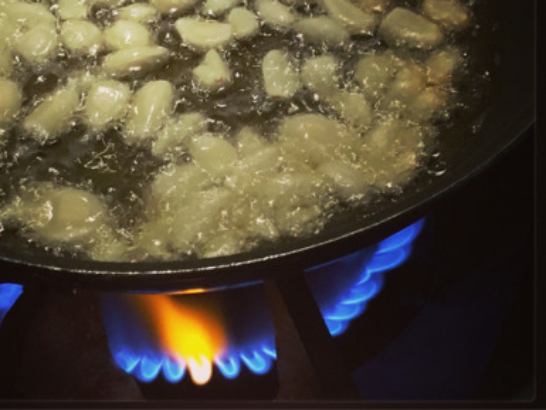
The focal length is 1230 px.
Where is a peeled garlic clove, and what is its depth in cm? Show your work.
Location: (312, 136)
Edges: (277, 132), (348, 142)
Size in the image = sqrt((348 - 277)^2 + (142 - 132)^2) = 72 px
Actual size ≈ 2.3 cm
Distance from the camera = focal length * actual size / size in the image = 1230 * 2.3 / 72 = 39.3 cm
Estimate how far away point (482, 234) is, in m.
0.397
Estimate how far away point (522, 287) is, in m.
0.383
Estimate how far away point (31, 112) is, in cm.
40.8
